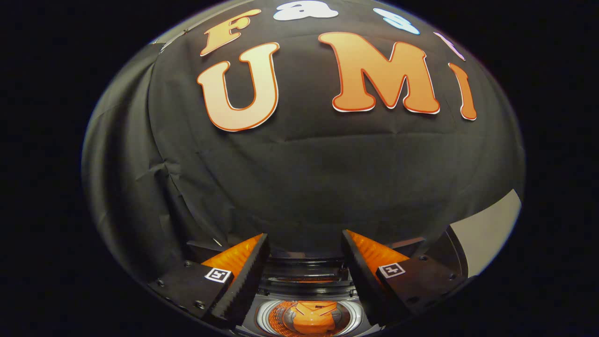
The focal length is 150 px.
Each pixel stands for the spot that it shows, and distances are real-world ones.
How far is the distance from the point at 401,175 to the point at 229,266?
0.53 metres

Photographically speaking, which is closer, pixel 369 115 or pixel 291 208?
pixel 369 115

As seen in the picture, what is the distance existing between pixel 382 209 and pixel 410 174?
189 millimetres

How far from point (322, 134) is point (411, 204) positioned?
18.68 inches

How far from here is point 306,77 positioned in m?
0.33

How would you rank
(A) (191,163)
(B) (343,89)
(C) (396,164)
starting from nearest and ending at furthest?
(B) (343,89), (C) (396,164), (A) (191,163)

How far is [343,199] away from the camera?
50.8 centimetres

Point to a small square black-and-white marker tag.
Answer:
(218, 274)

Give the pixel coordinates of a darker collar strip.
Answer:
(302, 311)

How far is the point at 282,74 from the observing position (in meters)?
0.33

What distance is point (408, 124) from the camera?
35.4 centimetres

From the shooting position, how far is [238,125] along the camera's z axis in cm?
42.4

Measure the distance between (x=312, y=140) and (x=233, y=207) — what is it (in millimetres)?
492

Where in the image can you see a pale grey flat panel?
(491,229)

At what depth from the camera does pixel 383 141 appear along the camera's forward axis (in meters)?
0.39

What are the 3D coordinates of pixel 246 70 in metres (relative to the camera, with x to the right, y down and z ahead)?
(-0.170, -0.345, 0.324)

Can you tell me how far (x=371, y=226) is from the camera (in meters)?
0.56

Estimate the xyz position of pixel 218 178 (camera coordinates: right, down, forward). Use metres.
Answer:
(-0.349, 0.031, 0.549)

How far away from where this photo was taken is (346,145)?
16.47 inches

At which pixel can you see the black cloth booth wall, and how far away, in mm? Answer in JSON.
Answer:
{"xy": [299, 177], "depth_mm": 491}

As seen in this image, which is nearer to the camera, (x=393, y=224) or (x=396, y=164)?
(x=396, y=164)

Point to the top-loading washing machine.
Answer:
(304, 281)
